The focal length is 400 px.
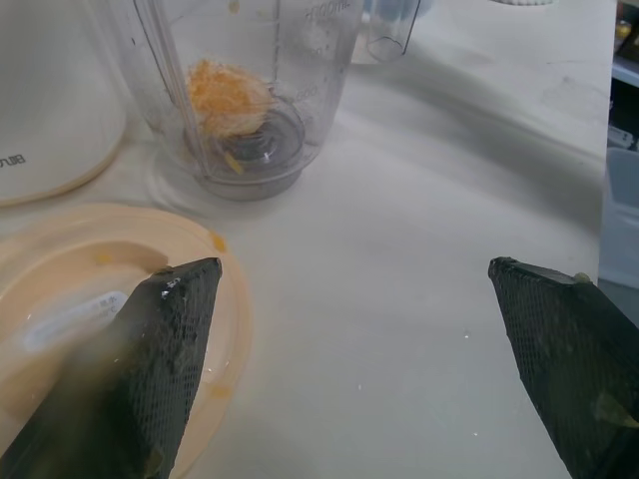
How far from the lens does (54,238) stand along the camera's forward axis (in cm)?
18.7

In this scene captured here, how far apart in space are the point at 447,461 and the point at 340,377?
0.178 ft

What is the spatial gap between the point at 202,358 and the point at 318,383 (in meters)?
0.097

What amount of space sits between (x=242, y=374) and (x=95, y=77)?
0.177 meters

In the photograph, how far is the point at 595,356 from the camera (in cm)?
6.3

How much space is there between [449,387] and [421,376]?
13mm

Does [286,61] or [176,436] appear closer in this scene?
[176,436]

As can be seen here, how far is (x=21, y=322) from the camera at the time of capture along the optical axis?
6.56 inches

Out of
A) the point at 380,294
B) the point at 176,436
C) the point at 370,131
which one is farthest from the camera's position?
the point at 370,131

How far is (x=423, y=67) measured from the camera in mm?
344

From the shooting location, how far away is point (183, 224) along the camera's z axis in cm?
19.8

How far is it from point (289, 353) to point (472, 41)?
1.172 feet

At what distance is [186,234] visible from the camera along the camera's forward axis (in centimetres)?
19.4

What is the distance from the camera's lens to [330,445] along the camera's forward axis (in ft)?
0.522

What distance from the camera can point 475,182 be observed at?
10.35 inches

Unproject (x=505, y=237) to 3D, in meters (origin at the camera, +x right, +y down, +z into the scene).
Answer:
(0.113, -0.001, 0.237)

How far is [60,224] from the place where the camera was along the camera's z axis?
193mm

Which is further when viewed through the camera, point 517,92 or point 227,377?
point 517,92

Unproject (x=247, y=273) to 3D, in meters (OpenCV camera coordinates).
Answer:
(-0.037, 0.018, 0.205)

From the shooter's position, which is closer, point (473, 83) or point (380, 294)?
point (380, 294)

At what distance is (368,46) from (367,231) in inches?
8.36

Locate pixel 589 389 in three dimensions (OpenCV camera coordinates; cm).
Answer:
(4.5, 2.5, 6.4)

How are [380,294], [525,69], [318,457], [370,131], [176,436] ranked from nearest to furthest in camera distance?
1. [176,436]
2. [318,457]
3. [380,294]
4. [370,131]
5. [525,69]
